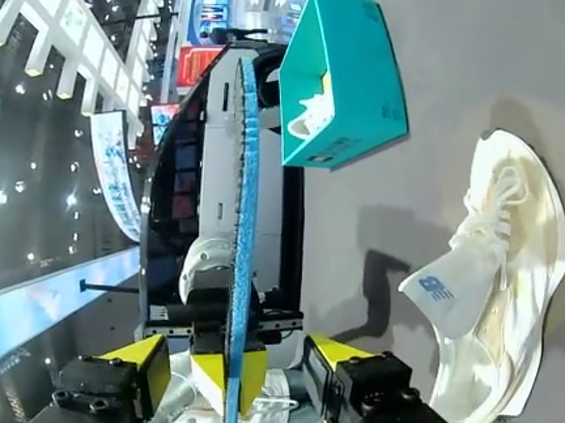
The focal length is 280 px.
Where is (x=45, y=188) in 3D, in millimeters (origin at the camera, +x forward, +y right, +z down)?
(4439, -5122, -662)

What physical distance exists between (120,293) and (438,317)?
7.364m

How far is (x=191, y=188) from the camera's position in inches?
107.99

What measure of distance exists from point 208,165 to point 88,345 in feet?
21.548

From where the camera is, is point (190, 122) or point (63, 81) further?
point (63, 81)

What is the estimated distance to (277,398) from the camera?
111.0 cm

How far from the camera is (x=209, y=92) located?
2.645 meters

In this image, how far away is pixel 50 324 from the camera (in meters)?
4.211

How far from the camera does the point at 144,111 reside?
633.0 centimetres

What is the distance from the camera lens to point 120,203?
567.7cm

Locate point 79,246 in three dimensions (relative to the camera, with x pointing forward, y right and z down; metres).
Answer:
(5.608, -5.096, 0.785)

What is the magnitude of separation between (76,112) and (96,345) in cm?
620.3

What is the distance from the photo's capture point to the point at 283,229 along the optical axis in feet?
9.023

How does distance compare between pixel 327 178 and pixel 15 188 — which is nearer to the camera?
pixel 327 178

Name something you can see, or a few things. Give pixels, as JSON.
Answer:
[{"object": "insole", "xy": [241, 265]}]

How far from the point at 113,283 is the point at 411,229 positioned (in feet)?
24.640

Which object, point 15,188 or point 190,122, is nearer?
point 190,122

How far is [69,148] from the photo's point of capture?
5.104m
